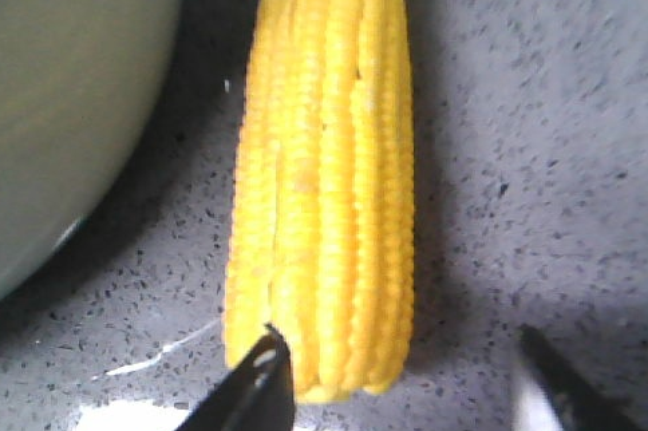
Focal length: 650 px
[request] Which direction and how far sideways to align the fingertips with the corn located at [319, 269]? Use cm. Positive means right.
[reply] -1.9
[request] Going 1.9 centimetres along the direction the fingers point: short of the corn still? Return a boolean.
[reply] true
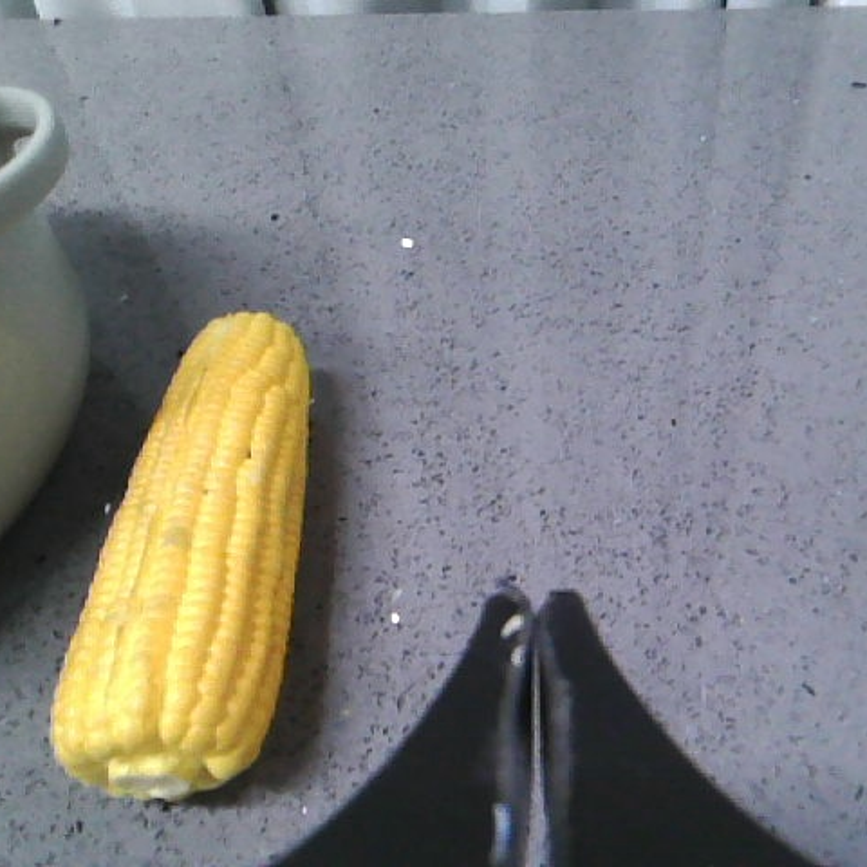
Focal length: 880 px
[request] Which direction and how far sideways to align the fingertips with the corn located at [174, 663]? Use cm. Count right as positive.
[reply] -8.2
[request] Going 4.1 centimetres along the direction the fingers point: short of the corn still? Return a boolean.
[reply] true
